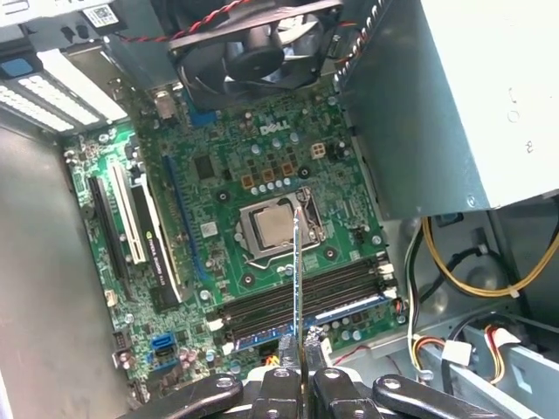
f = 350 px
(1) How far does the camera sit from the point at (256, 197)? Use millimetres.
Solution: roughly 304 millimetres
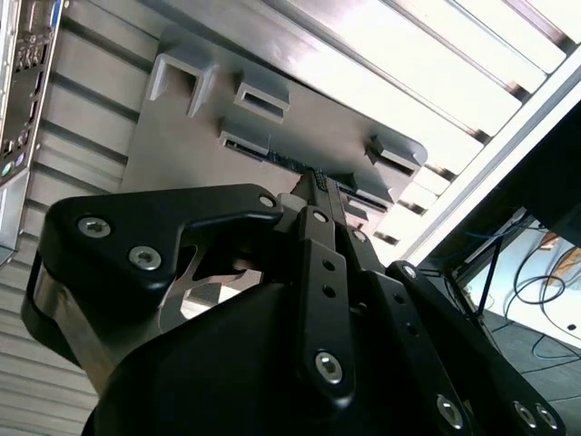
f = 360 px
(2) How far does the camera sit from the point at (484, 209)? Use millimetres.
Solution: roughly 1273 millimetres
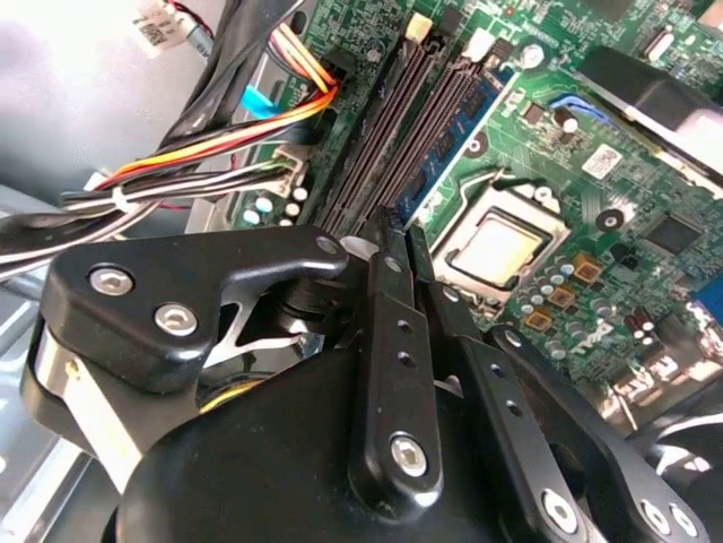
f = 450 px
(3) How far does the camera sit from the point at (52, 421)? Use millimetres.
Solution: roughly 84 millimetres
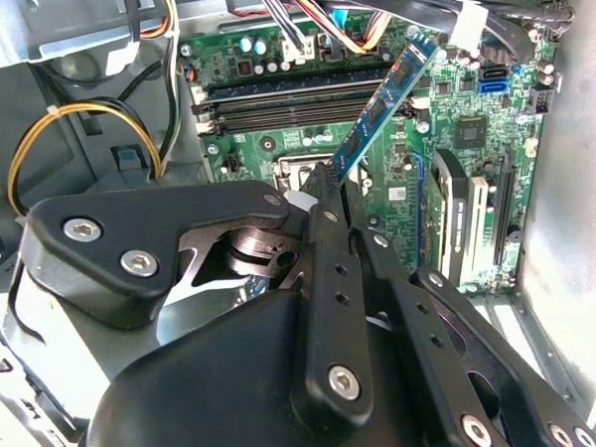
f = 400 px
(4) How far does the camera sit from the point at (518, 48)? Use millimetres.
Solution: roughly 193 millimetres
